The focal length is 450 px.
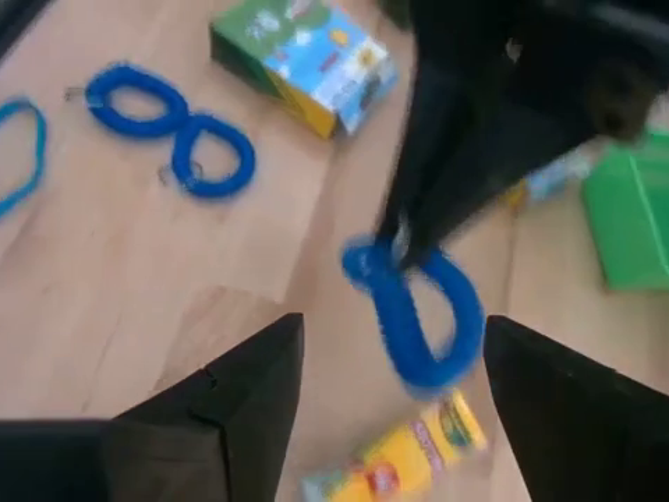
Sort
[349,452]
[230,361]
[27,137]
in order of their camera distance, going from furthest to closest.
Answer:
[27,137] > [349,452] > [230,361]

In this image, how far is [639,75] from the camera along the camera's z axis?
90 millimetres

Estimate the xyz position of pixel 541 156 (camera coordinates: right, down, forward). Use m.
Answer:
(0.055, -0.025, 0.116)

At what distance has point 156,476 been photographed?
1.71 inches

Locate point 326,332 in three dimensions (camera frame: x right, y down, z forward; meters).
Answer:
(-0.004, 0.046, 0.255)

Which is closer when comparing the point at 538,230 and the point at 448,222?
the point at 448,222

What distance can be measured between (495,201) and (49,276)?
218mm

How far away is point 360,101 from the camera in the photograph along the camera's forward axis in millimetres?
293

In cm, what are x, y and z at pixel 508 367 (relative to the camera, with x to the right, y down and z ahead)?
(3.5, 2.4, 9.0)

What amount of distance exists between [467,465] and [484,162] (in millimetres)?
196

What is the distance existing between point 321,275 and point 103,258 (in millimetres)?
115

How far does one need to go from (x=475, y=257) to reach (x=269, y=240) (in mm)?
135

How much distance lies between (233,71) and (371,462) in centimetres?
25.0

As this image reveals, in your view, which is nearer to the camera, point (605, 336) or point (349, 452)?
point (349, 452)

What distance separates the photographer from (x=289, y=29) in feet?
0.97

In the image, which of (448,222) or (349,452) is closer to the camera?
(448,222)

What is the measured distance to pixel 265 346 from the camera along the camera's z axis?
85 mm

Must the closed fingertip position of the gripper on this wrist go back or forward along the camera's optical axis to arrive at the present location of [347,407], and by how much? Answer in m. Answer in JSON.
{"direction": "forward", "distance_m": 0.134}

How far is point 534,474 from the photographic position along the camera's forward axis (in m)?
0.08

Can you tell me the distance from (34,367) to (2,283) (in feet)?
0.15

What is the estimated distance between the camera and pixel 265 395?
75mm

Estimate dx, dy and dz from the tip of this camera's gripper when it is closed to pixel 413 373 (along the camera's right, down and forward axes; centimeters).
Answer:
(0.3, 1.3, 0.9)

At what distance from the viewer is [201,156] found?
0.28 meters

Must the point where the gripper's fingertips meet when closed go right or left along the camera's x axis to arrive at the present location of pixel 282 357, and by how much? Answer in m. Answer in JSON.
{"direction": "left", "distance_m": 0.027}

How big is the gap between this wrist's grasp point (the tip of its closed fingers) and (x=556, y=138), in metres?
0.06

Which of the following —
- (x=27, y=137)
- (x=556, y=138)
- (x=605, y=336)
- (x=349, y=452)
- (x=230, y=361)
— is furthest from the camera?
(x=605, y=336)

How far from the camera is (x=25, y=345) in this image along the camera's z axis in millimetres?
220
